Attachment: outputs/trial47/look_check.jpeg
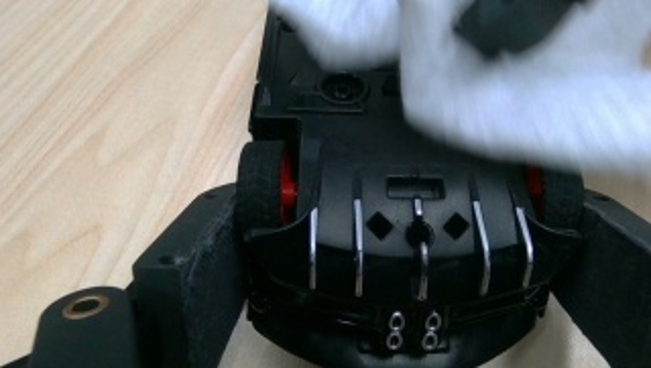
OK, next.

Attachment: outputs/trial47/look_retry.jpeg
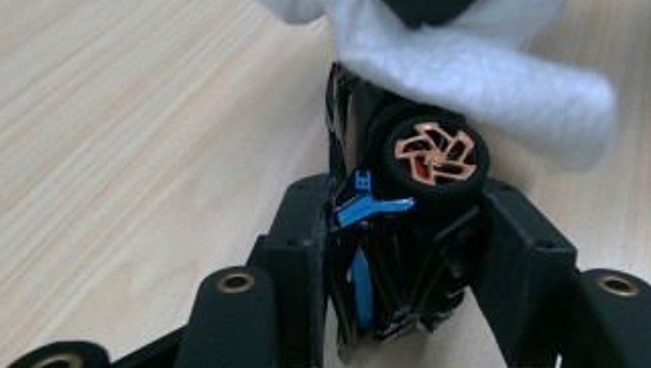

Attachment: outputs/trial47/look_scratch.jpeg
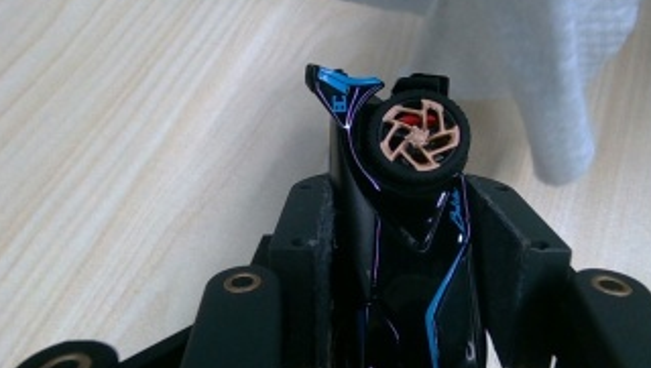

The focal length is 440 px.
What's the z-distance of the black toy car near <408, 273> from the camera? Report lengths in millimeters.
83
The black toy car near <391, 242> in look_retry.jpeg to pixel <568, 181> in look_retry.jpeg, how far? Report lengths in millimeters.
110
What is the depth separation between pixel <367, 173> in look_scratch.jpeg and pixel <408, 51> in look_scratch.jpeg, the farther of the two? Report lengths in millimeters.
95
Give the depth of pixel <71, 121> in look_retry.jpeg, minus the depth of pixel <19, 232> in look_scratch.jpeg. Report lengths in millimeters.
44
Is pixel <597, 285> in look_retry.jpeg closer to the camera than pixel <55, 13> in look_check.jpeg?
Yes.
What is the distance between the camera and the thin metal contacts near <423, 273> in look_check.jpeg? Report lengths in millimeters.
68
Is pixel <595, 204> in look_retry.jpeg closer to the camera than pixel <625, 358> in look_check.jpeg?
No.
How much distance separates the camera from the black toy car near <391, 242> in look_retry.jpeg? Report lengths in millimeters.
78
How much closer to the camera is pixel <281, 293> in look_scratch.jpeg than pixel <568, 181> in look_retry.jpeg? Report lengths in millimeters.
86
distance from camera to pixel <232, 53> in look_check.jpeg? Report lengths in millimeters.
166
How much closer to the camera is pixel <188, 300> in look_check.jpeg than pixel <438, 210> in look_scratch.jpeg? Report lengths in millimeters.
22
